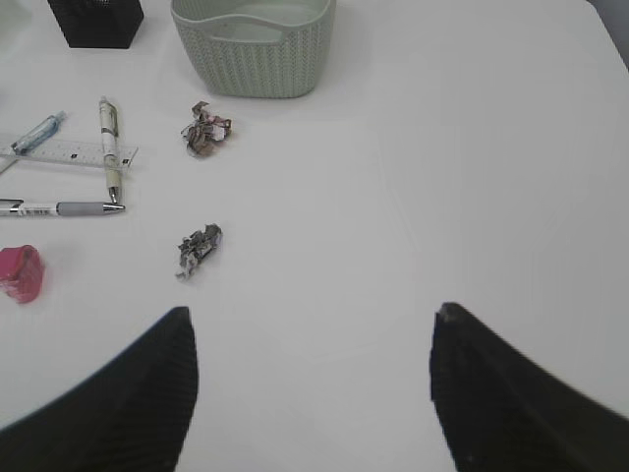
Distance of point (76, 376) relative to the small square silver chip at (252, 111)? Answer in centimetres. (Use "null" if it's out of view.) null
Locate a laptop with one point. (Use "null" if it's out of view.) null
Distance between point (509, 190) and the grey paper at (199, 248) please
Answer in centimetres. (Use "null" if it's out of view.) 27.4cm.
